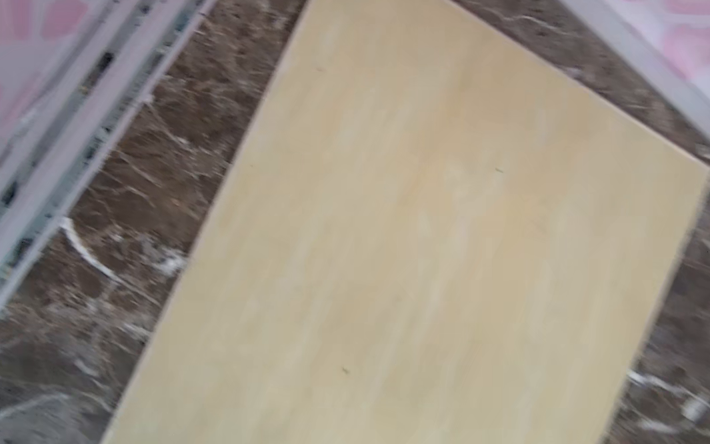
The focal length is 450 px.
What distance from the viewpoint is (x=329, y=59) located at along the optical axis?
0.293m

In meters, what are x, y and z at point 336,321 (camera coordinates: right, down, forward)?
(-0.011, 0.060, 0.280)

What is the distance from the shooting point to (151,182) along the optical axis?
0.284 m

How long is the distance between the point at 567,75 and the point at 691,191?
12.4 centimetres

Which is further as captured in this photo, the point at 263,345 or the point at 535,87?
the point at 535,87

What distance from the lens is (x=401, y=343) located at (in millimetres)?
282

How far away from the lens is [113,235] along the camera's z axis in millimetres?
280

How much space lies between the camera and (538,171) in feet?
0.987

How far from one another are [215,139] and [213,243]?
2.39 inches

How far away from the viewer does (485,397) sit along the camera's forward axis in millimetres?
286

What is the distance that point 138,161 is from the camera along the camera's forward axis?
285 millimetres

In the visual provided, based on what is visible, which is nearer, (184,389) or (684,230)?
(184,389)

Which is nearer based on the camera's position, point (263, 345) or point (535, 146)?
point (263, 345)

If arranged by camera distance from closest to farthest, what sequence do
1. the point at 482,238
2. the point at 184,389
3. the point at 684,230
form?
the point at 184,389
the point at 482,238
the point at 684,230

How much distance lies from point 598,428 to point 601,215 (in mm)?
143

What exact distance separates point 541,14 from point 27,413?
1.331ft

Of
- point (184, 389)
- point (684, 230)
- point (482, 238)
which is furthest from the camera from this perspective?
point (684, 230)

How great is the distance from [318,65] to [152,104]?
0.103 meters

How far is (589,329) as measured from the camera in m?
0.299

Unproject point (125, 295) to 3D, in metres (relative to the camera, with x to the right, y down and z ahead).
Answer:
(-0.138, 0.043, 0.277)

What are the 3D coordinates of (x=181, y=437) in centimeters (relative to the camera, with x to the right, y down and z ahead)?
(-10.4, 12.3, 26.6)

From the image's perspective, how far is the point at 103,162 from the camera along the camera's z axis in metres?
0.283

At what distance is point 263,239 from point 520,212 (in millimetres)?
169
